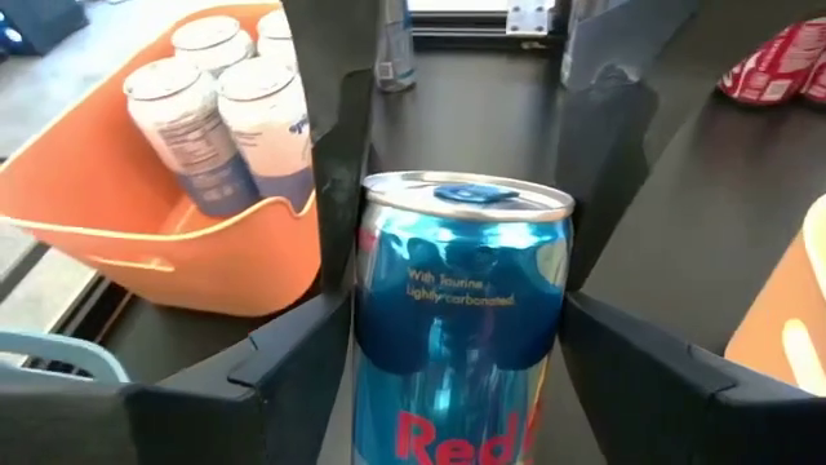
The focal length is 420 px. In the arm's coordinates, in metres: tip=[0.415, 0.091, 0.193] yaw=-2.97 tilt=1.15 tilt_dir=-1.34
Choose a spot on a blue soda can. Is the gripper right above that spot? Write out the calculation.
Blue soda can: pixel (466, 234)
Going straight down, the gripper lands at: (455, 309)
Offset right in the picture: about 0.005 m
Offset up in the picture: about -0.009 m, after correcting for the viewing angle (in raw pixels, the point is above the landing spot)
Picture right, in the arm's axes = (cos(yaw), sin(yaw)) = (cos(-2.97), sin(-2.97)) = (-0.985, -0.171)
Picture up, in the arm's axes = (-sin(yaw), cos(yaw)) = (0.171, -0.985)
Move = offset right * picture right + offset up * picture up = 0.005 * (-0.985, -0.171) + (-0.009) * (0.171, -0.985) = (-0.006, 0.008) m
Goal = tip + move = (0.415, 0.091) + (-0.006, 0.008) = (0.409, 0.099) m
Distance to move = sqrt((-0.006)^2 + 0.008^2) = 0.010 m
Lined up (within 0.02 m)? 0.010 < 0.02, so yes
